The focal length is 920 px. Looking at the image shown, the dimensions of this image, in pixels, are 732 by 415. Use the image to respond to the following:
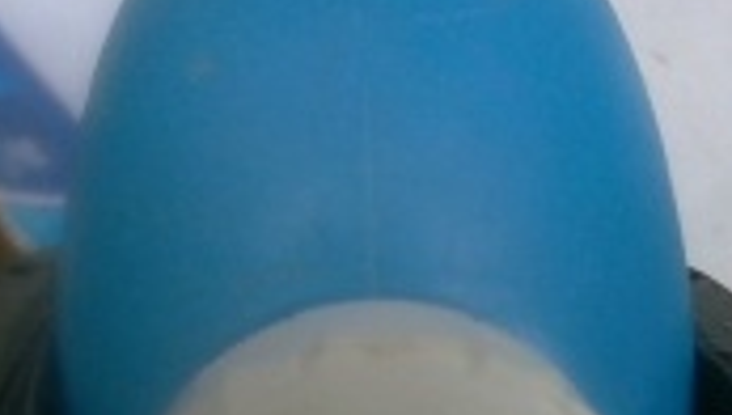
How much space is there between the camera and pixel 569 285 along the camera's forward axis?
0.077 meters

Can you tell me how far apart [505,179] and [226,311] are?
0.083 ft

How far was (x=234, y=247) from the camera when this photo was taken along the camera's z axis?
7.4 cm

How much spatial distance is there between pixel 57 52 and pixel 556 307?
0.428m

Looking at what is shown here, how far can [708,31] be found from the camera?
1.484 ft

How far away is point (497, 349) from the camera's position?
0.065m

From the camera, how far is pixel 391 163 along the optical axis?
0.076 m

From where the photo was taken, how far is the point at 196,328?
0.239 ft

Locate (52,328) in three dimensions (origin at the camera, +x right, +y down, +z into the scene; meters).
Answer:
(-0.030, 0.011, 0.084)

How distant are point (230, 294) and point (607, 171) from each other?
0.035 metres

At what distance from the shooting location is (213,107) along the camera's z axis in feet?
0.260

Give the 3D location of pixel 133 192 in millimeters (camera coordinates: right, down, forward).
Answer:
(-20, -1, 78)

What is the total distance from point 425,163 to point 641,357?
26 millimetres

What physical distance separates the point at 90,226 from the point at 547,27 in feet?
0.149

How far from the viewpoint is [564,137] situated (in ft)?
0.269

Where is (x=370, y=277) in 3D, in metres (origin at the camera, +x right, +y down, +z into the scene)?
(0.000, 0.006, 0.072)

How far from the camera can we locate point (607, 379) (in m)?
0.078
